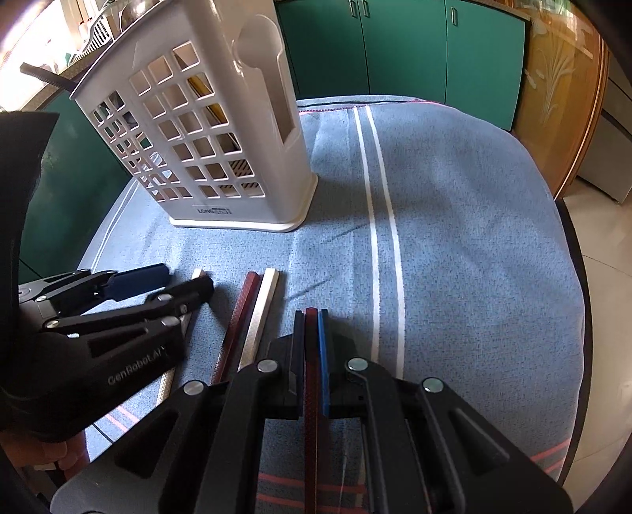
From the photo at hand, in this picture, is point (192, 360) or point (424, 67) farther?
point (424, 67)

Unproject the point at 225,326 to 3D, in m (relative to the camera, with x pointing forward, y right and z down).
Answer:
(0.139, -0.054, 0.043)

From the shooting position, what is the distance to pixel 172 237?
193 millimetres

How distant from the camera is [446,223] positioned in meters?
0.142

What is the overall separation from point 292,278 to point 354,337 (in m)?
0.051

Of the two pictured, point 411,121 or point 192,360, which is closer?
point 192,360

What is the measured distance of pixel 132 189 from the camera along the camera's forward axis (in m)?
0.270

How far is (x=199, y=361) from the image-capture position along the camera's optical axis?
12.9cm

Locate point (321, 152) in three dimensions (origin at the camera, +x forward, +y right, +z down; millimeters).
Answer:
(204, 8, -93)

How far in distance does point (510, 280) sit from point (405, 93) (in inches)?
52.61

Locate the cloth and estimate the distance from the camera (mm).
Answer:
(454, 237), 136 mm

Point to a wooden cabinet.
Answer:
(561, 79)

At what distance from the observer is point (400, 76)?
94.9 cm

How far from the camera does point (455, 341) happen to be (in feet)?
0.349

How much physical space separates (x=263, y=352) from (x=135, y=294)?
98mm

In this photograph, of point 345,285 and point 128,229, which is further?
point 128,229

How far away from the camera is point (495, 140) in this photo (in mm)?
173

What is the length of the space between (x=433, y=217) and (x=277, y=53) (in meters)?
0.140

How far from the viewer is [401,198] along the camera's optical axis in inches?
6.29
